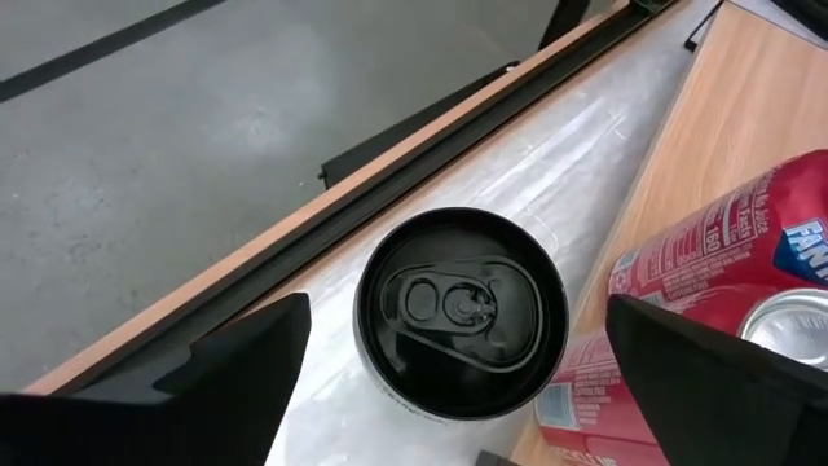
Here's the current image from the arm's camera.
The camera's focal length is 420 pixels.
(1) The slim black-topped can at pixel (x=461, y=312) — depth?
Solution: 10.4cm
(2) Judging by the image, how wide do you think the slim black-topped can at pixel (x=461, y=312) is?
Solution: 5.4cm
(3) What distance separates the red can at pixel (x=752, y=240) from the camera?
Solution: 13.7cm
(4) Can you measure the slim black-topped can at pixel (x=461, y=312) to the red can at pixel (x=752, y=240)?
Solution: 10.6cm
